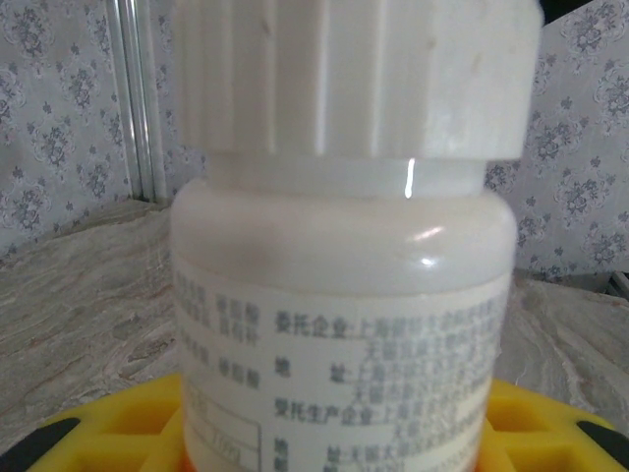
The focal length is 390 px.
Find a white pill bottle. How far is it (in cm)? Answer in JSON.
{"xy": [344, 295], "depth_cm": 4.6}
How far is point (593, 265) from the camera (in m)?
0.543
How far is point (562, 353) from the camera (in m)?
0.375
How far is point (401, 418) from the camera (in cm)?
5.0
